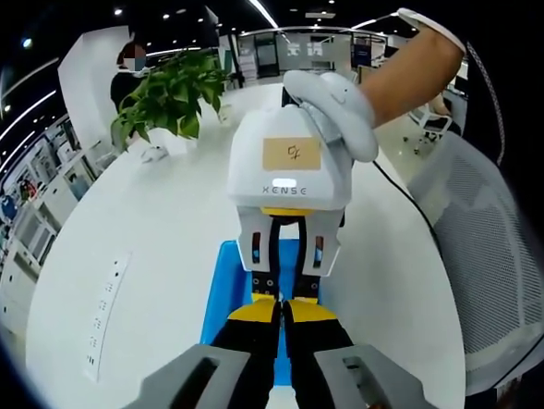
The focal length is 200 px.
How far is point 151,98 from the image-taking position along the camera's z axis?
40.2cm

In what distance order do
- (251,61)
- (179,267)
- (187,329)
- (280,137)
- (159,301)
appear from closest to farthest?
1. (280,137)
2. (187,329)
3. (159,301)
4. (179,267)
5. (251,61)

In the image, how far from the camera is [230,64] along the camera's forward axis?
137.1cm

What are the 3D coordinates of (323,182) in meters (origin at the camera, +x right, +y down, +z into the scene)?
(0.022, -0.009, 0.081)

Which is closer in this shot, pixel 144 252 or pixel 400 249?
pixel 400 249

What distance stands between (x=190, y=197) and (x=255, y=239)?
311 mm

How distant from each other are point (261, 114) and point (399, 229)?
0.30 m

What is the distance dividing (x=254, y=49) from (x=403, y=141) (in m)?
5.43

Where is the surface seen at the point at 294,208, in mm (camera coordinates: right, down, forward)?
(10, 2, 90)

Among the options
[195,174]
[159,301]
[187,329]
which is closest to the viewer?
[187,329]

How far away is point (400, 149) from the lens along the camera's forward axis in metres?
1.84

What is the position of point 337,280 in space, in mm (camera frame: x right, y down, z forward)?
(88, 102, 238)

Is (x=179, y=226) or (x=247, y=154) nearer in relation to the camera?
(x=247, y=154)

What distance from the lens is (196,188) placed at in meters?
0.44

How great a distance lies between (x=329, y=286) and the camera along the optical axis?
23.5 cm

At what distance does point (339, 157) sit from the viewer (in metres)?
0.10

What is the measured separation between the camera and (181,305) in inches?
9.26

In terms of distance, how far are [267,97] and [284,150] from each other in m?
1.12

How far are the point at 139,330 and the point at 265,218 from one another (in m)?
0.28

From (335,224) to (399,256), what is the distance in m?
0.18

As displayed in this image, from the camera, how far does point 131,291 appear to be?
0.25 meters

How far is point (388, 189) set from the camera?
1.152ft

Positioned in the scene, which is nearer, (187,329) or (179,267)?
(187,329)
